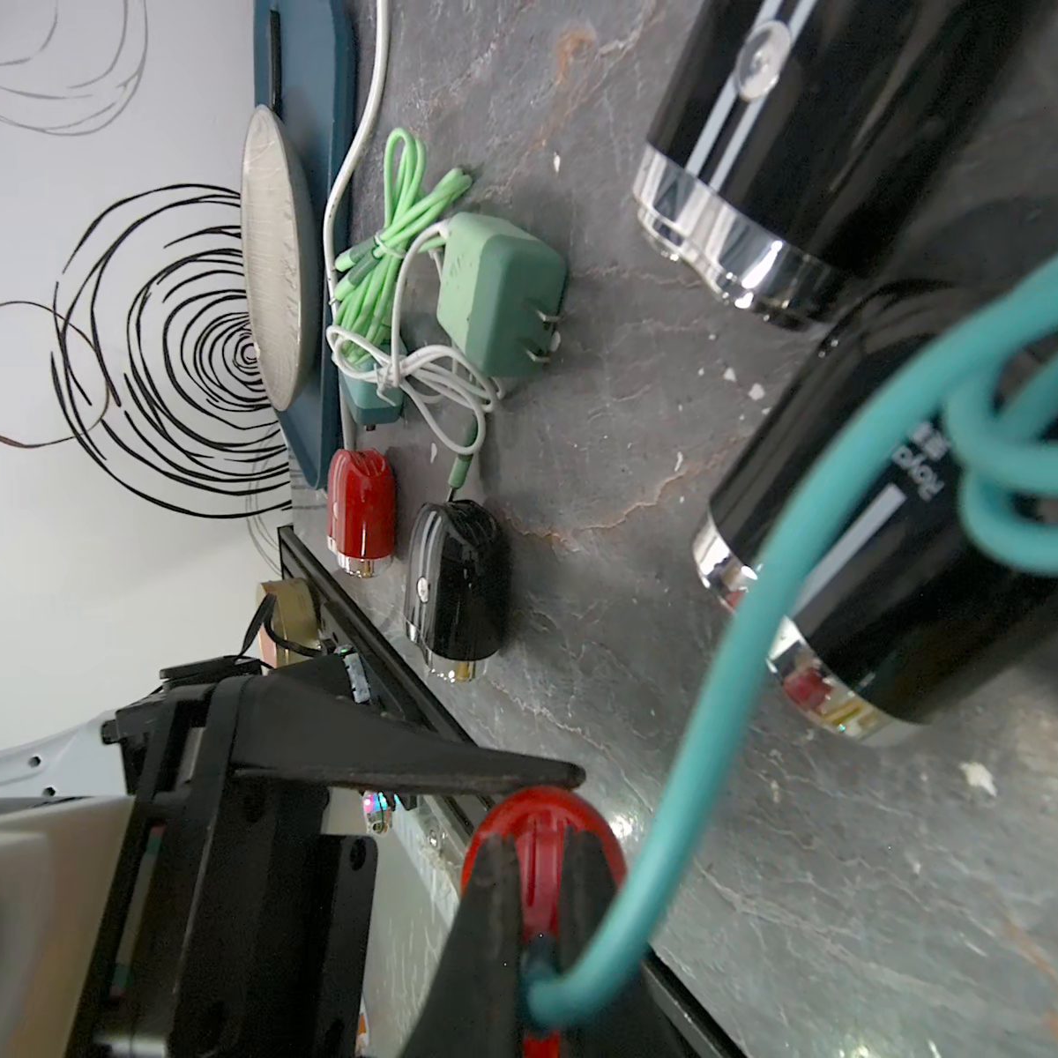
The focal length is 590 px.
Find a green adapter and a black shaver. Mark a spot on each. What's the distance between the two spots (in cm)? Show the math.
Green adapter: pixel (506, 273), depth ≈ 19.1 cm
Black shaver: pixel (823, 100), depth ≈ 9.5 cm
Difference in the image plane ≈ 5.7 cm
Depth difference = 19.1 - 9.5 = 9.6 cm
Distance = √(difference in the image plane² + depth difference²) = √(5.7² + 9.6²) = 11.2 cm
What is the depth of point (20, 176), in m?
0.514
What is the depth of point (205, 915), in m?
0.125
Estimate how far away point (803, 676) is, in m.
0.107
